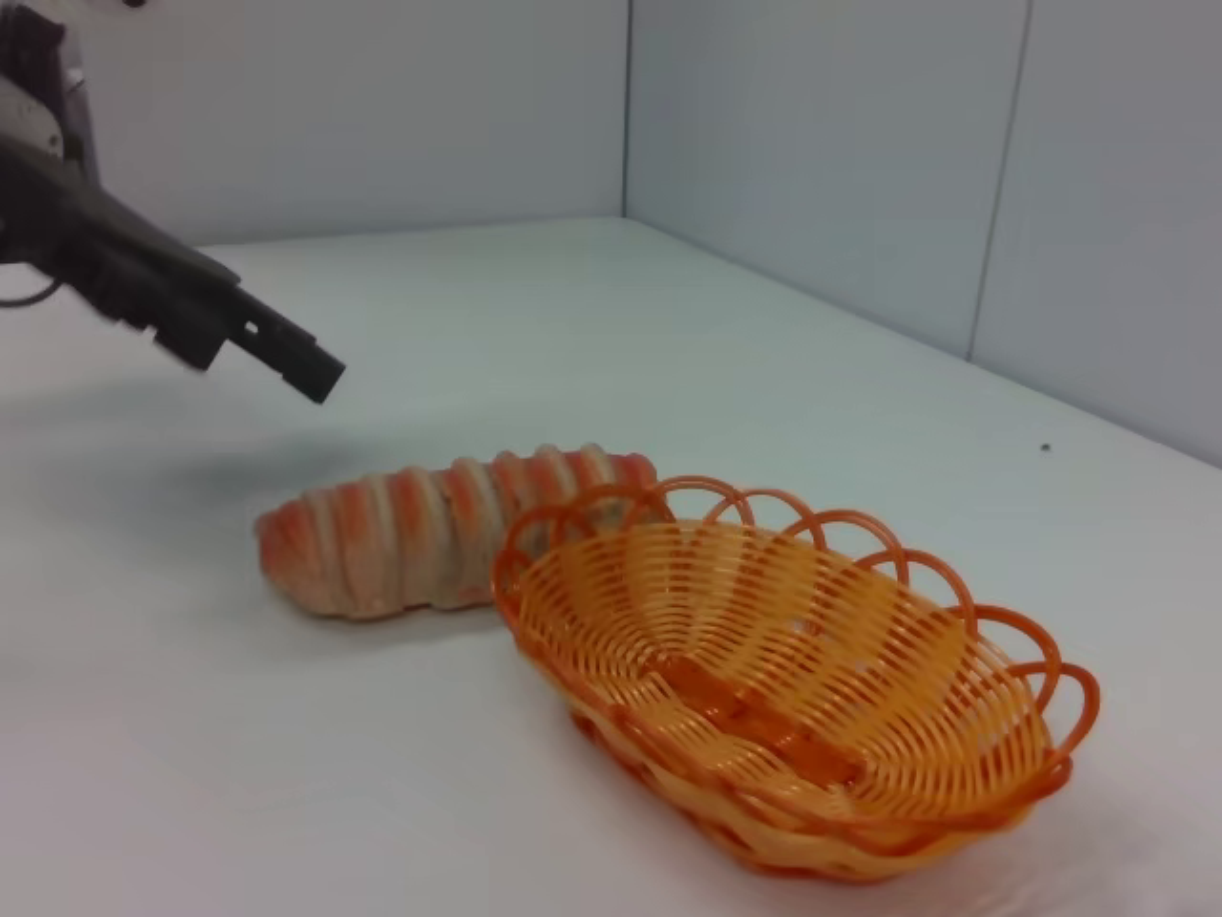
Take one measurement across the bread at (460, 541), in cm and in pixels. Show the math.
Real size ~ 4.9 cm
Edge pixels: (448, 466), (472, 606)
Size in pixels = sqrt((472 - 448)**2 + (606 - 466)**2) = 142 px
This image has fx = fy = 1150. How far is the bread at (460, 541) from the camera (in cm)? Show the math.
Depth = focal length * real size / size in pixels = 1150 * 4.9 / 142 = 39.7 cm
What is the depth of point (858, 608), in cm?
34.0
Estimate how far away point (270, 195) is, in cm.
84.1
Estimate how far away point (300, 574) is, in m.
0.363
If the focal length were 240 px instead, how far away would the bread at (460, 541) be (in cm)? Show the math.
Depth = focal length * real size / size in pixels = 240 * 4.9 / 142 = 8.3 cm
